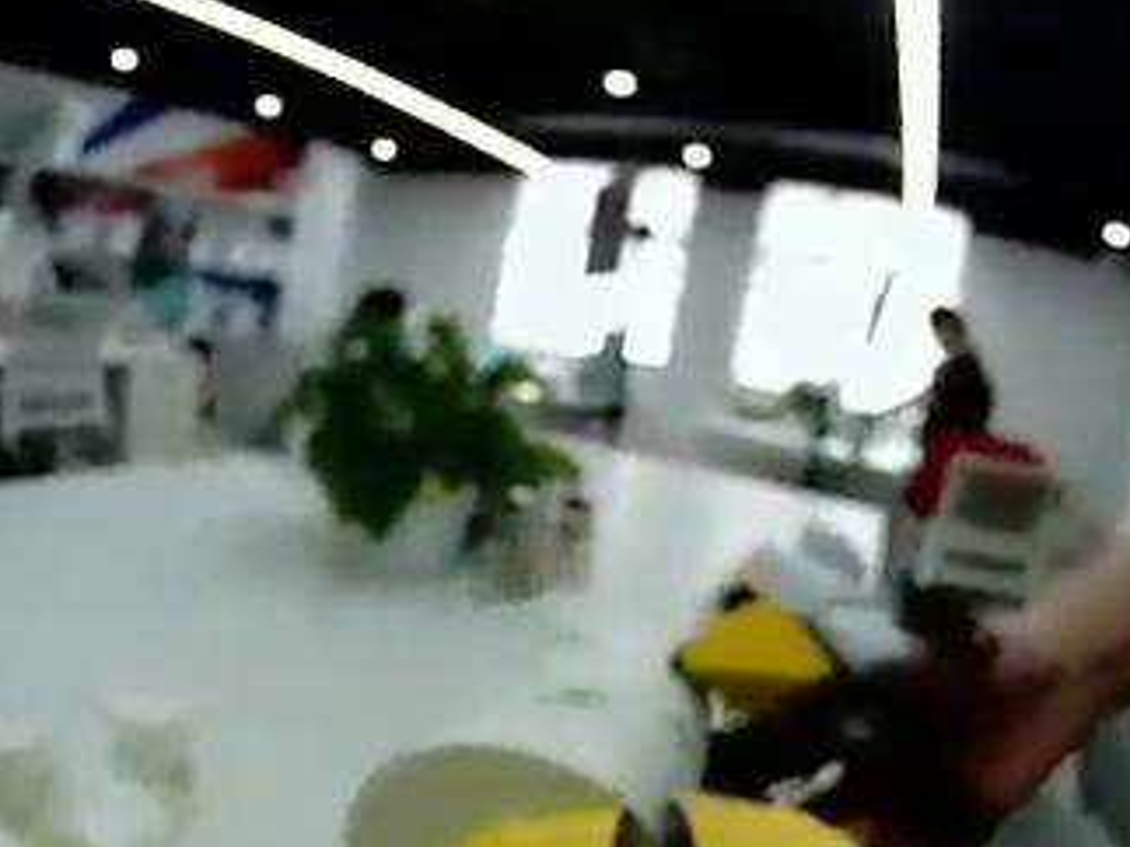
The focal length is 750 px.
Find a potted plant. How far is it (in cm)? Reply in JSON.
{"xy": [411, 435], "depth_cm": 79.9}
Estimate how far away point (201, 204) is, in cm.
481.0
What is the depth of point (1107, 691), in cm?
27.3
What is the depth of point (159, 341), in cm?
302.2
